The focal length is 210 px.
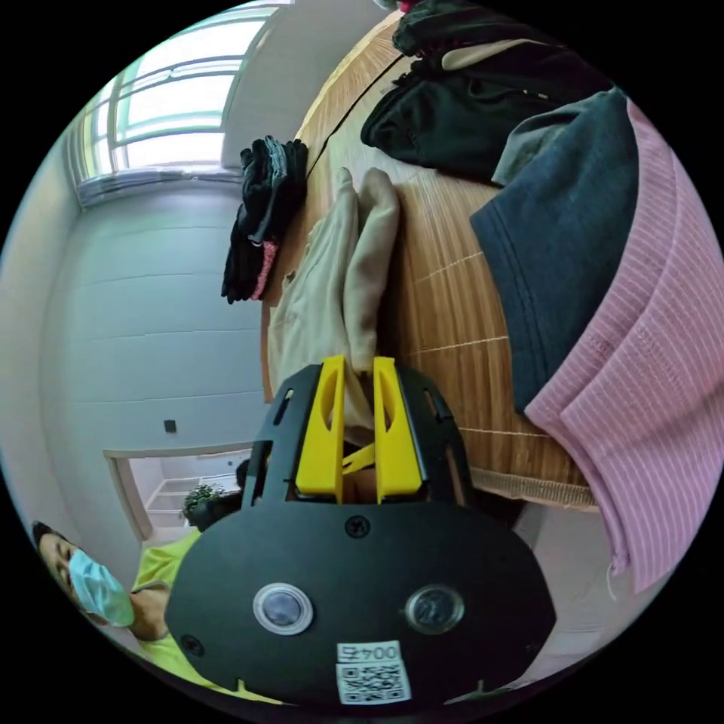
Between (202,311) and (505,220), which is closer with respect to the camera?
(505,220)

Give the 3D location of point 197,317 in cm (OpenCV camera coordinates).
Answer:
(-120.0, -38.7, 122.3)

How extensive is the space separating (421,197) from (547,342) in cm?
16.4

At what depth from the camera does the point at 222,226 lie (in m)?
1.288

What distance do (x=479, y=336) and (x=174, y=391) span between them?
1715 millimetres

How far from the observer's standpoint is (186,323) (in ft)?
3.873

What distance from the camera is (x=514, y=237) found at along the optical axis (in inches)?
3.23

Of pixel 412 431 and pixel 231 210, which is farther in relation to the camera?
pixel 231 210

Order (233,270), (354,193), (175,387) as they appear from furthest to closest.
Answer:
(175,387) → (233,270) → (354,193)

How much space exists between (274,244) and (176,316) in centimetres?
115.7

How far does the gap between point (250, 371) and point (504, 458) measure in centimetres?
161.0

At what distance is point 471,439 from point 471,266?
118 millimetres

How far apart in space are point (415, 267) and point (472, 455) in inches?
6.12

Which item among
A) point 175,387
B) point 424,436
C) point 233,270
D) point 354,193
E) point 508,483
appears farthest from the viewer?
point 175,387

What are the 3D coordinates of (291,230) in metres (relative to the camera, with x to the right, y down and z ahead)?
(-0.214, -0.420, 0.531)

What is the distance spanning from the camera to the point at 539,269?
0.242 ft

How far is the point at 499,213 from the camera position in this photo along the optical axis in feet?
0.281

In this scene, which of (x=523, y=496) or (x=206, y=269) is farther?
(x=206, y=269)

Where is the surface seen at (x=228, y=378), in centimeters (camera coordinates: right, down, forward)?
(-96.8, 5.4, 133.6)

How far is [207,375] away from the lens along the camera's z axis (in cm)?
125.4

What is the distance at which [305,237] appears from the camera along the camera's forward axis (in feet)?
1.381

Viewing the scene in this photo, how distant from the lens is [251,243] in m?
0.609

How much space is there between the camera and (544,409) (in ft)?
0.252
